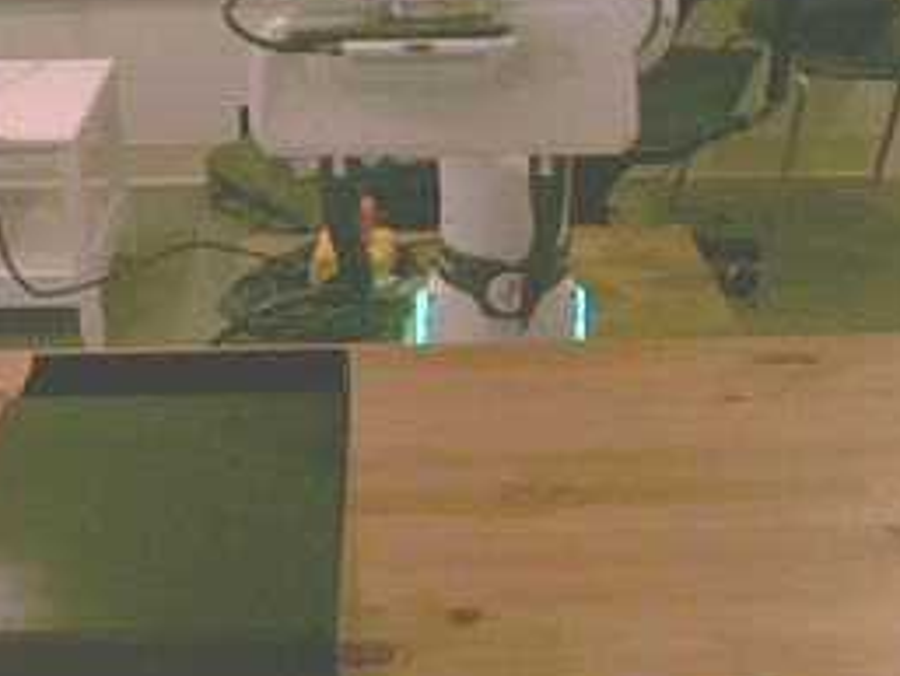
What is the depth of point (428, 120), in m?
0.694
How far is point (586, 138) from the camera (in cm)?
67.8
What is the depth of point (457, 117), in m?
0.690
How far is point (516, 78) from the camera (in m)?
0.675
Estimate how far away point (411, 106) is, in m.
0.693
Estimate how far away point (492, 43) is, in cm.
67.1
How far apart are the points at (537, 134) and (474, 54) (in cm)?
5.1
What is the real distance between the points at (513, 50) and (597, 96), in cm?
4.7
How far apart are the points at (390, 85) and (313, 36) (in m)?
0.046
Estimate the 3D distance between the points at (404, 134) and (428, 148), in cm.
1.4
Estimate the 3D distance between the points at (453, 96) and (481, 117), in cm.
1.8
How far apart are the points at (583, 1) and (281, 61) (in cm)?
15.2
